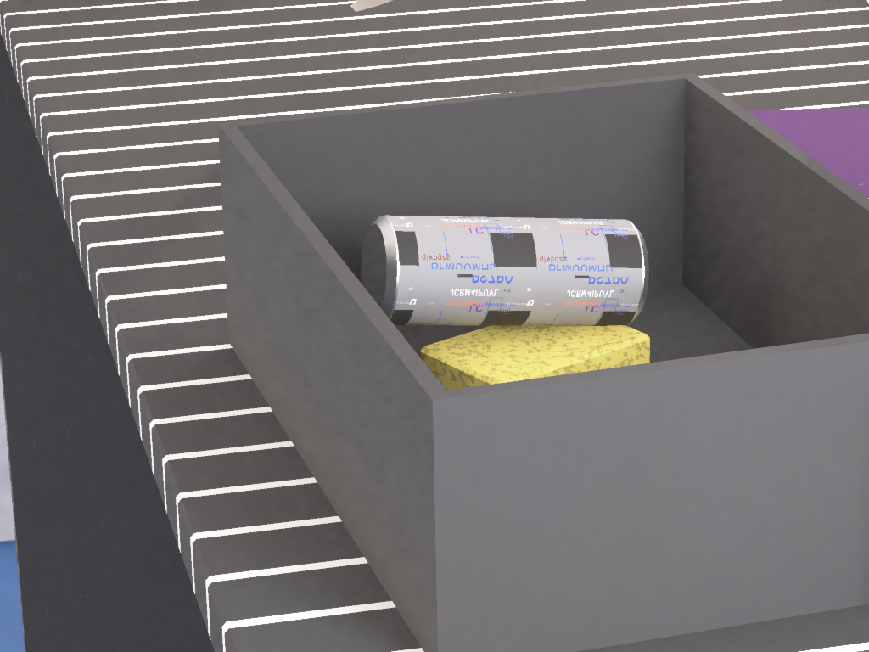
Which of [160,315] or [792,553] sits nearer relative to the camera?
[792,553]

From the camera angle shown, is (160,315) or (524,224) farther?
(160,315)

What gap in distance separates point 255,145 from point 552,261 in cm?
17.7

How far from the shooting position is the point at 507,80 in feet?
6.21

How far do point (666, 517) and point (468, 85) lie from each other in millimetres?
802

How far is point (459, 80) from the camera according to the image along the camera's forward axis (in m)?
1.90

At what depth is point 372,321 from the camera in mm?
1151

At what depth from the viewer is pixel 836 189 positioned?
129.9 cm

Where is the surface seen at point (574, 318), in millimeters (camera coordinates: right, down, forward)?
(68, -4, 1355)

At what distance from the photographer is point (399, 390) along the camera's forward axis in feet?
3.67

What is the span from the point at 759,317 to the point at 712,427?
1.003ft

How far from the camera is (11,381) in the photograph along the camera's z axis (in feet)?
7.94

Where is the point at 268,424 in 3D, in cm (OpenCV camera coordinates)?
(-8.1, 4.8, 135.4)

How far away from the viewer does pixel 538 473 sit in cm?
109.7

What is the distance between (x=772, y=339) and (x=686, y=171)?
131 mm

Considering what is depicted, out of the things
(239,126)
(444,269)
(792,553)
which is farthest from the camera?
(239,126)

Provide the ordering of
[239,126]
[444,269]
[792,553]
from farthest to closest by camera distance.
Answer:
[239,126] > [444,269] > [792,553]

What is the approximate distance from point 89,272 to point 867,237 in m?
0.52

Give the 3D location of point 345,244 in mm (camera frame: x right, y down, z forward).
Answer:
(-46, -43, 1446)

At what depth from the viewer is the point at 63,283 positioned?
2399mm

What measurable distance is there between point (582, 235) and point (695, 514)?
25.7 cm

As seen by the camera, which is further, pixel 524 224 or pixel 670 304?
pixel 670 304

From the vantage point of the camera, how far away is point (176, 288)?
1.53m
